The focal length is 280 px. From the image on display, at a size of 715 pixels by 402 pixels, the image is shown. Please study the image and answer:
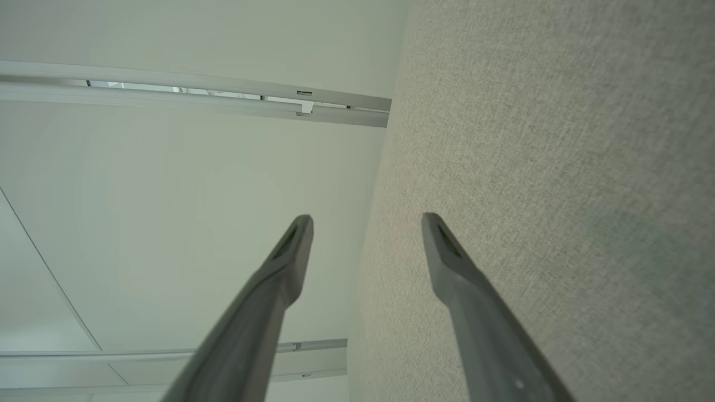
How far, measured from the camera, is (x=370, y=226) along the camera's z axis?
0.467m

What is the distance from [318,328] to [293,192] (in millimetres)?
653

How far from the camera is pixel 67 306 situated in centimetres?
88.2

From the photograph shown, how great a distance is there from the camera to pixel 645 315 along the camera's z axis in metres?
0.095

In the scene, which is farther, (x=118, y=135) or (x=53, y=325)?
(x=53, y=325)

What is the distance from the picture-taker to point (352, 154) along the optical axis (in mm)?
759

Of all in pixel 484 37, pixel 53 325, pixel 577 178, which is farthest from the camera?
pixel 53 325

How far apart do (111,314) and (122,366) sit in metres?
0.310

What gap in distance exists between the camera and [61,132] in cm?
61.9

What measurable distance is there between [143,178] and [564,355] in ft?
2.923

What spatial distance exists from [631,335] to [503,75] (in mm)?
144

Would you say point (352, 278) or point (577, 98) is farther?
point (352, 278)

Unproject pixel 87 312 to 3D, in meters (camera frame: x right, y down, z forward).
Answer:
(-0.934, 0.392, 0.916)

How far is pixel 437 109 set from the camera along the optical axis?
0.241 meters

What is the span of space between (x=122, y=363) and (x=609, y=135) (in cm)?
156.0

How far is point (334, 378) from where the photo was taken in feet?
3.635

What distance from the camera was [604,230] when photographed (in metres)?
0.110

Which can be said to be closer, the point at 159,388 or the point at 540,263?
the point at 540,263

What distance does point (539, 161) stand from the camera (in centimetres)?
14.0

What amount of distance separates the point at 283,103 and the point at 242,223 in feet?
1.246

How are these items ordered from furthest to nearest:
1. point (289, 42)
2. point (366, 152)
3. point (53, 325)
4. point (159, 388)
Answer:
point (159, 388), point (53, 325), point (366, 152), point (289, 42)

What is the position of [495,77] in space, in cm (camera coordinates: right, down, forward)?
(8.7, -7.7, 17.3)

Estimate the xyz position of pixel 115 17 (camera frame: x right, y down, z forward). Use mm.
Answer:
(-488, -369, 530)
